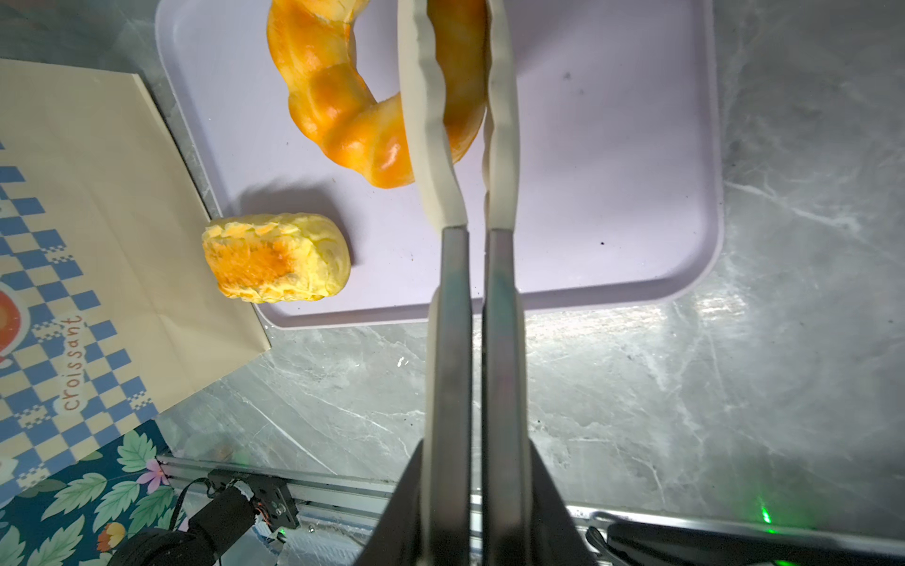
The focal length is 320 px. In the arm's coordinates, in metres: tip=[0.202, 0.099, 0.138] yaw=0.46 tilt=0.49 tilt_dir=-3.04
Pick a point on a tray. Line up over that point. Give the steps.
Tray: at (612, 171)
Where the gripper would land: (555, 306)
Error right in the image ≈ 0.023 m
Error up in the image ≈ 0.074 m
Image right, in the arm's axes = (cos(yaw), sin(yaw)) = (cos(0.46), sin(0.46)) = (0.896, 0.444)
Image up, in the arm's axes = (-sin(yaw), cos(yaw)) = (-0.444, 0.896)
Move = error right × image right + error up × image up = 0.023 × (0.896, 0.444) + 0.074 × (-0.444, 0.896) = (-0.012, 0.077) m
Target = tip + move = (0.202, 0.099) + (-0.012, 0.077) = (0.190, 0.176) m
Length of the move = √((-0.012)² + 0.077²) = 0.078 m
Lined up to begin with (within 0.02 m)? 0.078 ≥ 0.02, so no
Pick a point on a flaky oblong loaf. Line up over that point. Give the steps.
Flaky oblong loaf: at (277, 256)
Where the gripper would land: (555, 306)
Error right in the image ≈ -0.192 m
Error up in the image ≈ 0.018 m
Image right, in the arm's axes = (cos(yaw), sin(yaw)) = (cos(0.46), sin(0.46)) = (0.896, 0.444)
Image up, in the arm's axes = (-sin(yaw), cos(yaw)) = (-0.444, 0.896)
Move = error right × image right + error up × image up = -0.192 × (0.896, 0.444) + 0.018 × (-0.444, 0.896) = (-0.180, -0.069) m
Target = tip + move = (0.202, 0.099) + (-0.180, -0.069) = (0.022, 0.030) m
Length of the move = √((-0.180)² + (-0.069)²) = 0.193 m
Lined up to begin with (within 0.02 m)? 0.193 ≥ 0.02, so no
